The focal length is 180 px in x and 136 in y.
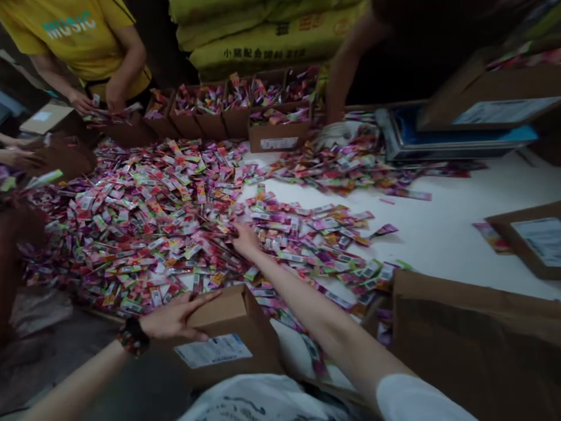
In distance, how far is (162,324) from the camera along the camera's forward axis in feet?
0.878

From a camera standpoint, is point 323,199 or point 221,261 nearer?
point 221,261

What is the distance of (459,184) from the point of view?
843 mm

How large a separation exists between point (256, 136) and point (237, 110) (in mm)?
136

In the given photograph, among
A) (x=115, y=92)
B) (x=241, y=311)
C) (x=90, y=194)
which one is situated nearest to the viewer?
(x=241, y=311)

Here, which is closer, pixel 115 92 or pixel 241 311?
pixel 241 311

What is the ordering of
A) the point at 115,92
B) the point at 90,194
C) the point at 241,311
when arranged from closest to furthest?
the point at 241,311 → the point at 90,194 → the point at 115,92

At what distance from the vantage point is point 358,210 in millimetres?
725

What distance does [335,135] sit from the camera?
75.8cm

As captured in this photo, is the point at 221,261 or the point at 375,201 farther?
the point at 375,201

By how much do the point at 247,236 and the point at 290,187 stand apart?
35.8 cm

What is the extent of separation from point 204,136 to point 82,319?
0.975m

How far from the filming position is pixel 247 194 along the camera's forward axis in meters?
0.692

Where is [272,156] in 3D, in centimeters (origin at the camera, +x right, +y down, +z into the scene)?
(-3.5, -28.9, 77.3)

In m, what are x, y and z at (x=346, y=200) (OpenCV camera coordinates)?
(0.200, -0.043, 0.735)

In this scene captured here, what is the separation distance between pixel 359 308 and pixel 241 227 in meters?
0.423

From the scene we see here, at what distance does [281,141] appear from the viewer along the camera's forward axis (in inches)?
28.58

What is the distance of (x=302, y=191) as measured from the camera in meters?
0.736

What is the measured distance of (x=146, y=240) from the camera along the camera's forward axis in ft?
1.832

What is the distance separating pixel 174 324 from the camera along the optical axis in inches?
10.87

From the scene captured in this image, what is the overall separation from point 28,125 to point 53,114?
15.4cm

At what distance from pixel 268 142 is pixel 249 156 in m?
0.106

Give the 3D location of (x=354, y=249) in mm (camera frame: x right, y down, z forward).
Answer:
(197, 152, 651)
